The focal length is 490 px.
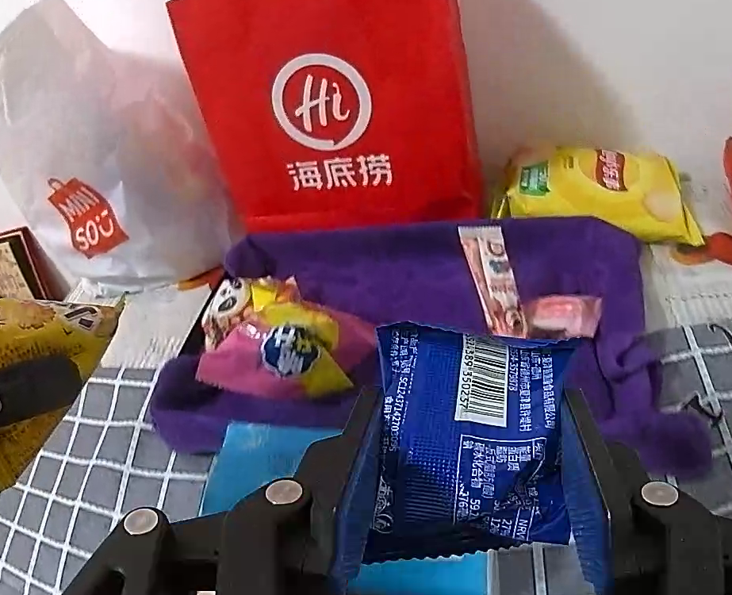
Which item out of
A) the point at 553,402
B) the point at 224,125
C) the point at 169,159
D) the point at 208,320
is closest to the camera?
the point at 553,402

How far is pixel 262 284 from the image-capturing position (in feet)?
1.151

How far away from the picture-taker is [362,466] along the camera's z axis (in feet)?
0.295

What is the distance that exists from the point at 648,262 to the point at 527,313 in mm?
138

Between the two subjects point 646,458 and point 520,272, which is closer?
point 646,458

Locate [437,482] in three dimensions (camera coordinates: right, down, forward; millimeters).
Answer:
(14, 41, 102)

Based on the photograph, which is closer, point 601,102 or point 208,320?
point 208,320

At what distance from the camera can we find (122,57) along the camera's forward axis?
479mm

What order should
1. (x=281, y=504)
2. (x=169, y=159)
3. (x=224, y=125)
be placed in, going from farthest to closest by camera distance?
1. (x=169, y=159)
2. (x=224, y=125)
3. (x=281, y=504)

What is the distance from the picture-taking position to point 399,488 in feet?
0.337

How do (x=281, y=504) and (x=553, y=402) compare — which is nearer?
(x=281, y=504)

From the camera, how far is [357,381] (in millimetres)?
343

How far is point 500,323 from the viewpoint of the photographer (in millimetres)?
298

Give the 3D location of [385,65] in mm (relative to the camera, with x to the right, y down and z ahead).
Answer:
(8, -166, 325)

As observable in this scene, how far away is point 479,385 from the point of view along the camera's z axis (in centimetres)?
11.1

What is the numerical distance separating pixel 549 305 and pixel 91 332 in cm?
27.6

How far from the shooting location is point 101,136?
374 mm

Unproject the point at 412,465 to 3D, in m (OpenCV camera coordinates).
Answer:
(0.009, 0.037, 0.104)

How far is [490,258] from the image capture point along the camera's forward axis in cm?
30.9

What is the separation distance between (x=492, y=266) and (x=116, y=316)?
226 millimetres

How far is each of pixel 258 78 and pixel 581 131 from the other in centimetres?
31.8

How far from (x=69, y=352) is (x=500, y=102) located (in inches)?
16.94

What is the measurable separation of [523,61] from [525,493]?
428 mm
